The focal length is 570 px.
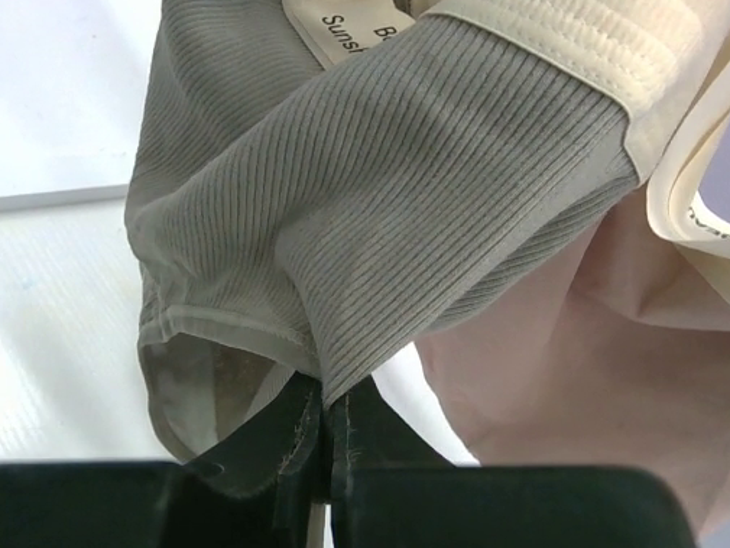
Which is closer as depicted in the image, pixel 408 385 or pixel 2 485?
pixel 2 485

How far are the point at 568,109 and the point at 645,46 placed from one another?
0.02 meters

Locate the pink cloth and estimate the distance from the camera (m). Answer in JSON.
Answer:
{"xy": [613, 357], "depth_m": 0.243}

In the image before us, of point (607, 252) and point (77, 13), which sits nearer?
point (607, 252)

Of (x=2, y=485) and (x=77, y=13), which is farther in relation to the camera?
(x=77, y=13)

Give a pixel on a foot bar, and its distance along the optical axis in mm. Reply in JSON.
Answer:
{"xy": [22, 198], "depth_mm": 394}

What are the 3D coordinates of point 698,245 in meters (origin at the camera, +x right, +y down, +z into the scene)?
(0.115, -0.010, 0.198)

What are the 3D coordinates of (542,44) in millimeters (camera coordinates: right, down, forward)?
(29, -38, 94)

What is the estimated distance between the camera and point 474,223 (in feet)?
0.33

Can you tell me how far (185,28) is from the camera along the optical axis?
5.43 inches

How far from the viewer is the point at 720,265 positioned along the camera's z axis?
200mm

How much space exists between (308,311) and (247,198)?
0.091 ft

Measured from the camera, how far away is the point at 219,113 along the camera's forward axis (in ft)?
0.46

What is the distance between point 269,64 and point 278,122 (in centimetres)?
3.2

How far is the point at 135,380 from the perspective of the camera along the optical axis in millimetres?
390

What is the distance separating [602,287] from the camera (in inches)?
9.20

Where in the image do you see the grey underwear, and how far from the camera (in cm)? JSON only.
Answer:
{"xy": [382, 184], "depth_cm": 10.9}

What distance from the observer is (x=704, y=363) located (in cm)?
22.2

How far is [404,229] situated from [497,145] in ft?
0.07

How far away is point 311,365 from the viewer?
0.402 feet
